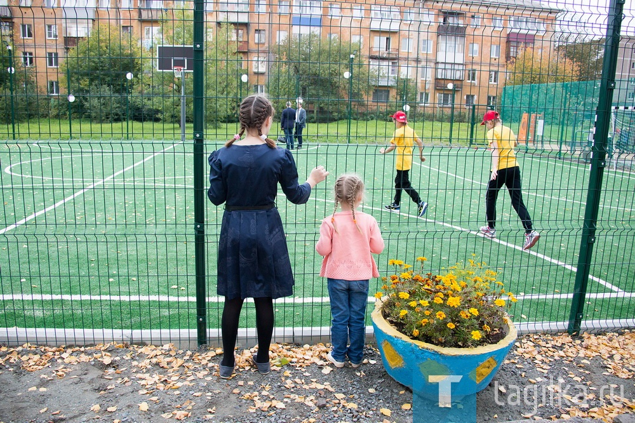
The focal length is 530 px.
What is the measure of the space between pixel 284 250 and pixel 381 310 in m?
0.83

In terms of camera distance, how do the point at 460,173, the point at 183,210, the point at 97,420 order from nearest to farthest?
1. the point at 97,420
2. the point at 183,210
3. the point at 460,173

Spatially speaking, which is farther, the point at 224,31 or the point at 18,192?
the point at 18,192

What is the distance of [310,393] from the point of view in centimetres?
349

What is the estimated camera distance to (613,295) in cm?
551

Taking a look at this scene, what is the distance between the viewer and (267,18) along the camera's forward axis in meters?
3.94

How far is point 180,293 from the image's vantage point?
5.25 meters

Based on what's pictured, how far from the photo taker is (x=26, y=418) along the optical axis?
312 cm

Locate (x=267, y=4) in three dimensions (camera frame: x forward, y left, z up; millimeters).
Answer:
(3617, 342, 1422)

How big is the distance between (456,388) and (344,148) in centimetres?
611

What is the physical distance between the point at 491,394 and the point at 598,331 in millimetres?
1648

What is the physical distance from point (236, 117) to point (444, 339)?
2168 mm

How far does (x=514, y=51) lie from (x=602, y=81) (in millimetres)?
802

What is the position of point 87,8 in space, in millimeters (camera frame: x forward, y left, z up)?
(3684, 1608, 1417)

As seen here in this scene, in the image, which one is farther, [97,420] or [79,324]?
[79,324]

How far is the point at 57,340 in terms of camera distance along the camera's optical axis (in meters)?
4.03

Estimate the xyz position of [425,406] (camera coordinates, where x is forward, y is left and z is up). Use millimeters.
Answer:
(3357, -689, -1239)

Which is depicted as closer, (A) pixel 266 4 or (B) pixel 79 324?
(A) pixel 266 4

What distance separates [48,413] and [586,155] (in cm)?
446

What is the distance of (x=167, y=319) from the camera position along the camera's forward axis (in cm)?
466

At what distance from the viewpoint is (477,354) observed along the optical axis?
10.5 ft

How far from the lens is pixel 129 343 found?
4.04m

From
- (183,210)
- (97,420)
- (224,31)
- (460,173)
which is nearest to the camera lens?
(97,420)
